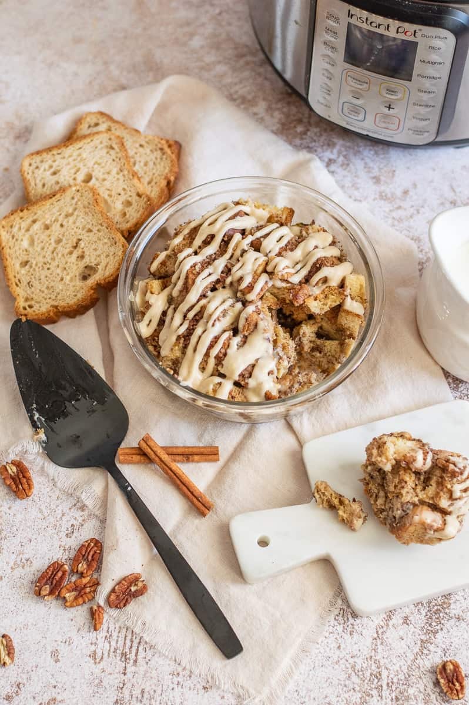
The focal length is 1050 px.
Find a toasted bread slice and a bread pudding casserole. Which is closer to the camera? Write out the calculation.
Toasted bread slice: pixel (91, 170), depth ≈ 81.8 cm
Bread pudding casserole: pixel (250, 303), depth ≈ 70.5 cm
Comparison: 70.5 < 81.8
Closer: bread pudding casserole
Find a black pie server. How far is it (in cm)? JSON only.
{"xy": [94, 445], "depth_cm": 72.2}
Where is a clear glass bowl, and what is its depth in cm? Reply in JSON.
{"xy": [304, 212], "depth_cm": 79.2}
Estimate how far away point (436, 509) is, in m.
0.659
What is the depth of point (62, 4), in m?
0.927
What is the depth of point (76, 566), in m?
0.695
